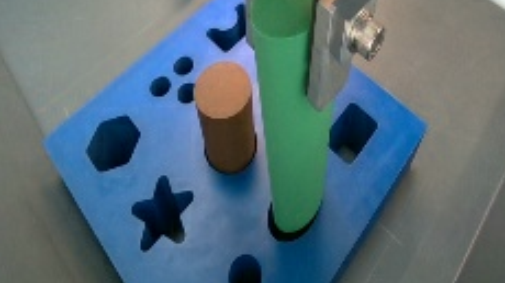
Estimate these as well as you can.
width (the short brown cylinder at [222, 93]) (millimeters) ... 34
depth at the blue board at [194, 246] (millimeters) ... 243
the short brown cylinder at [222, 93] depth from viewpoint (millimeters) ... 239
